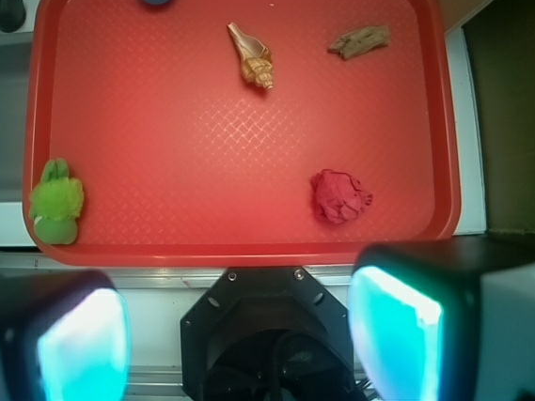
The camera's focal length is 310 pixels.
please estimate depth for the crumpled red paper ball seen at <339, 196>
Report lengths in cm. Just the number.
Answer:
26.7
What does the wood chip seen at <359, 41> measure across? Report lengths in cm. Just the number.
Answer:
2.3
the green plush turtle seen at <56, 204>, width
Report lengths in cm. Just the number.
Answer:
4.5
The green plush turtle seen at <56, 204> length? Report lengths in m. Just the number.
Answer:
0.074
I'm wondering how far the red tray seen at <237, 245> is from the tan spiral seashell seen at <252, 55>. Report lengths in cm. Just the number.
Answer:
17.4
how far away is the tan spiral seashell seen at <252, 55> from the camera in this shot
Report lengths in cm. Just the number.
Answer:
28.3
